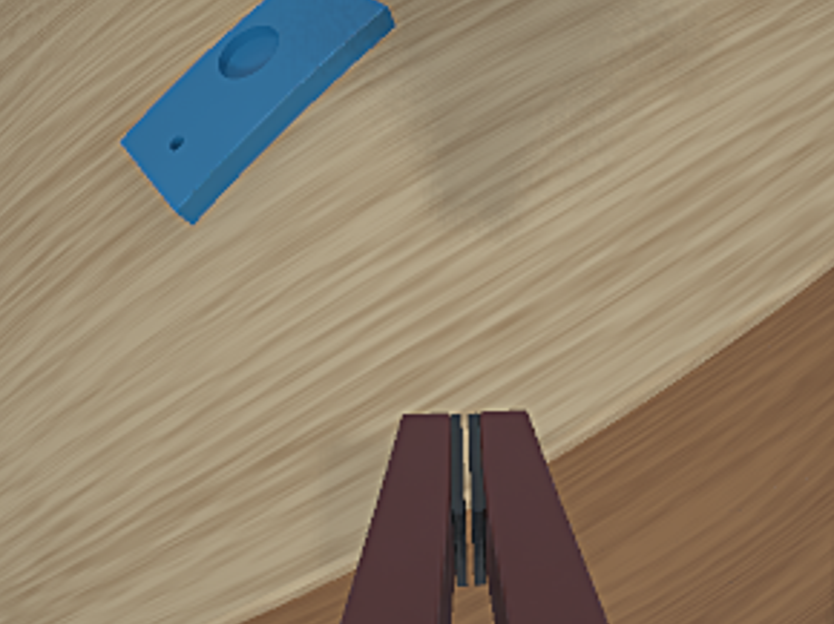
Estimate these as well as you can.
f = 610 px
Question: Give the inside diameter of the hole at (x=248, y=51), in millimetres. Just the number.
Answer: 24

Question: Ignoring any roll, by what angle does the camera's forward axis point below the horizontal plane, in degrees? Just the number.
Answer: 67

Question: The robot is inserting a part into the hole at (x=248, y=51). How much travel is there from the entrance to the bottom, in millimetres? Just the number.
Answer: 6

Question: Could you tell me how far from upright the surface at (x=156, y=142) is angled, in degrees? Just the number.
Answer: 89

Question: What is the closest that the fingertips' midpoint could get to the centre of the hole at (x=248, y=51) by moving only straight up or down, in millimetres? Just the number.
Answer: 159

